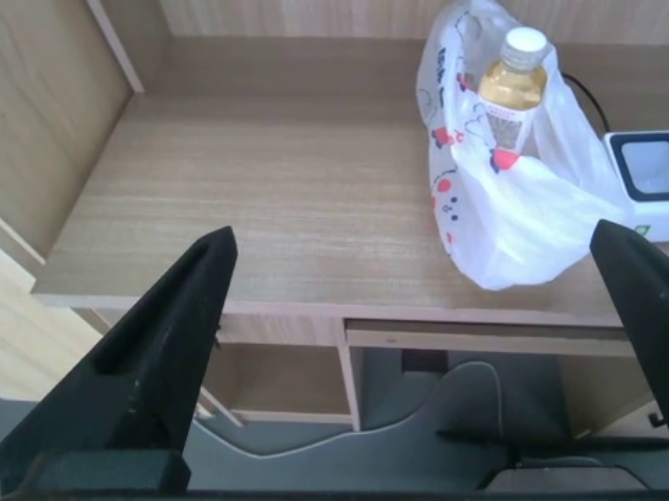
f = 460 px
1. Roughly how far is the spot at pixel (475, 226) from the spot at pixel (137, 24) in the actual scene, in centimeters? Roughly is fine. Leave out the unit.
52
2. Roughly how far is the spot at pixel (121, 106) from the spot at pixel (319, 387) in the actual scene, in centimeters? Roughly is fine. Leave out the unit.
64
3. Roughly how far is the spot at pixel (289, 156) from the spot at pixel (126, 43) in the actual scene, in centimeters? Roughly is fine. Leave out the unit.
25
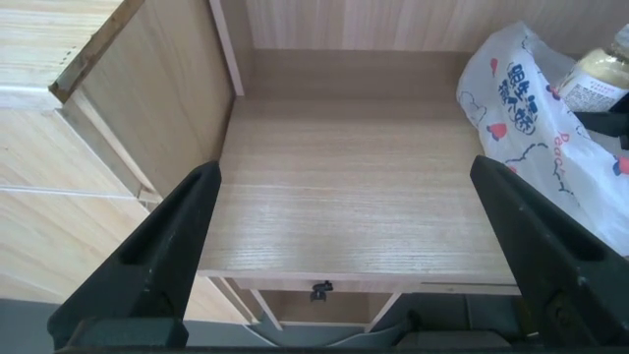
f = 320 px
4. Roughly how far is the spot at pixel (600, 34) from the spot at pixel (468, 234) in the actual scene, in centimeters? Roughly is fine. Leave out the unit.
51
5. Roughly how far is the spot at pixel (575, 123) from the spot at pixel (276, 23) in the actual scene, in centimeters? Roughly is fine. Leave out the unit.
49
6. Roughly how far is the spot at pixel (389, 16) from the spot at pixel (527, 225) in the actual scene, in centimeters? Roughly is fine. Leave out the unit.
59
